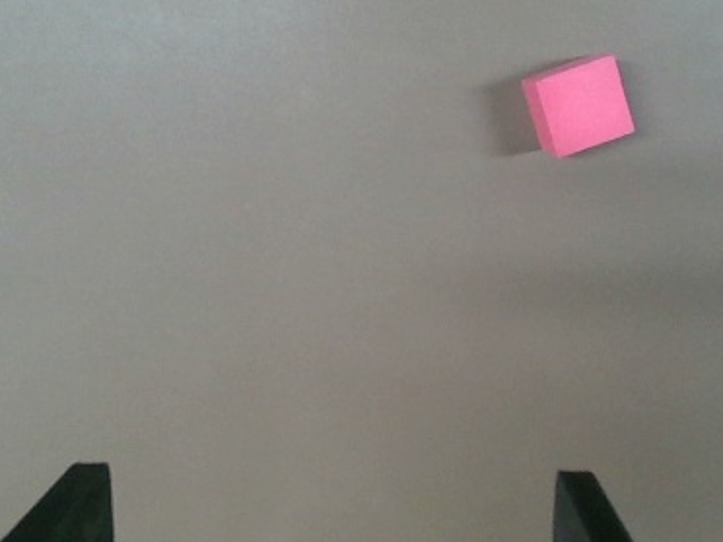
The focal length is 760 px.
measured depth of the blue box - not visible
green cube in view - no
